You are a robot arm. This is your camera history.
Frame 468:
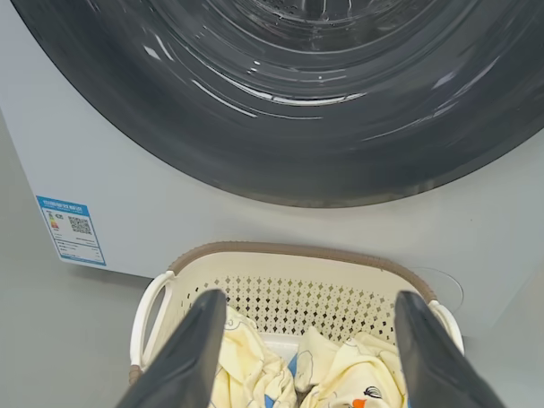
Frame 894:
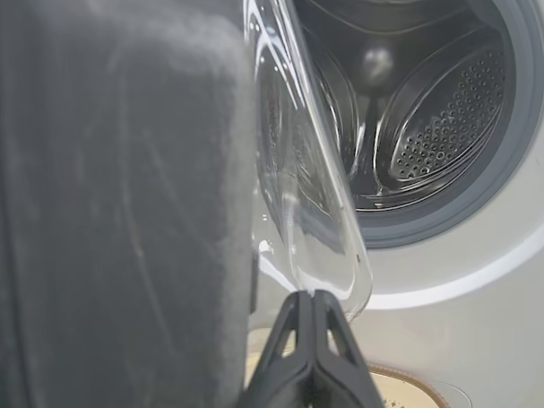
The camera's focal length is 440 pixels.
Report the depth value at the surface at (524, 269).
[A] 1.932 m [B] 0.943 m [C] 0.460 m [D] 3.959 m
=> C
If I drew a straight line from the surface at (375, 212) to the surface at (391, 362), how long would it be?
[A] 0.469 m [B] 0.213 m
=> B
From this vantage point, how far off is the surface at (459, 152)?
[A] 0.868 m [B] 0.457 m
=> B
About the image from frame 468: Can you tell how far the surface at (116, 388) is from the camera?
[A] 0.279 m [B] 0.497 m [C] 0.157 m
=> B
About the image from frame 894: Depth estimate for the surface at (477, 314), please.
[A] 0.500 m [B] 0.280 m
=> A
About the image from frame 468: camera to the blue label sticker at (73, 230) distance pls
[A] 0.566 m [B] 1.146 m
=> A
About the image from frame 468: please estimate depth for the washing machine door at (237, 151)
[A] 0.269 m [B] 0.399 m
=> B
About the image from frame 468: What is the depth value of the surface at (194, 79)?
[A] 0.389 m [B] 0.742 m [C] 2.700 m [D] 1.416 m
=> A
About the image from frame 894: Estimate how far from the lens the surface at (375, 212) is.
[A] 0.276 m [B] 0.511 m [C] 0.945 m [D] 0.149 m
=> B
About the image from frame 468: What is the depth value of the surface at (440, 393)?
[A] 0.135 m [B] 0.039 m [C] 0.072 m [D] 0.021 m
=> C
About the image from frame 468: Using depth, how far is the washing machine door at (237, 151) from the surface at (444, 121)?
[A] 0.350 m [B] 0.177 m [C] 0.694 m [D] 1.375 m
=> B
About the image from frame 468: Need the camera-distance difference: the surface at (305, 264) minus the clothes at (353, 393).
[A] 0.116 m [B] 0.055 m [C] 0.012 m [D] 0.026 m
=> A
